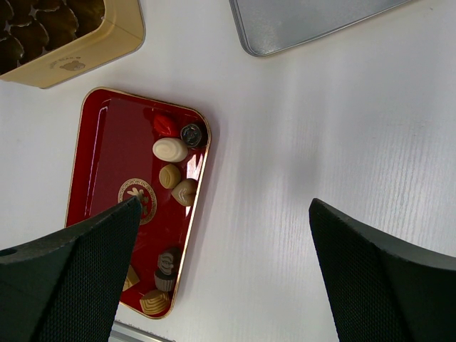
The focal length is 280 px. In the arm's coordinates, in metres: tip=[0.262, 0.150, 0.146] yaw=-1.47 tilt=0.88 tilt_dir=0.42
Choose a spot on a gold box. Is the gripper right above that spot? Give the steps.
Gold box: at (121, 32)
Going straight down, the gripper lands at: (274, 182)
Offset right in the image ≈ -0.144 m
Offset up in the image ≈ 0.147 m
Image right, in the arm's axes = (cos(yaw), sin(yaw)) = (cos(-1.47), sin(-1.47)) = (0.101, -0.995)
Image up, in the arm's axes = (-sin(yaw), cos(yaw)) = (0.995, 0.101)
Move = offset right × image right + offset up × image up = -0.144 × (0.101, -0.995) + 0.147 × (0.995, 0.101) = (0.132, 0.158) m
Target = tip + move = (0.262, 0.150) + (0.132, 0.158) = (0.394, 0.308) m
Distance to move = √(0.132² + 0.158²) = 0.206 m
Lined up (within 0.02 m)? 0.206 ≥ 0.02, so no
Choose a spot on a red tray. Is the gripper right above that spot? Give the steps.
Red tray: at (116, 160)
Going straight down, the gripper lands at: (274, 182)
Offset right in the image ≈ -0.189 m
Offset up in the image ≈ 0.020 m
Image right, in the arm's axes = (cos(yaw), sin(yaw)) = (cos(-1.47), sin(-1.47)) = (0.101, -0.995)
Image up, in the arm's axes = (-sin(yaw), cos(yaw)) = (0.995, 0.101)
Move = offset right × image right + offset up × image up = -0.189 × (0.101, -0.995) + 0.020 × (0.995, 0.101) = (0.001, 0.190) m
Target = tip + move = (0.262, 0.150) + (0.001, 0.190) = (0.263, 0.340) m
Distance to move = √(0.001² + 0.190²) = 0.190 m
Lined up (within 0.02 m)? 0.190 ≥ 0.02, so no
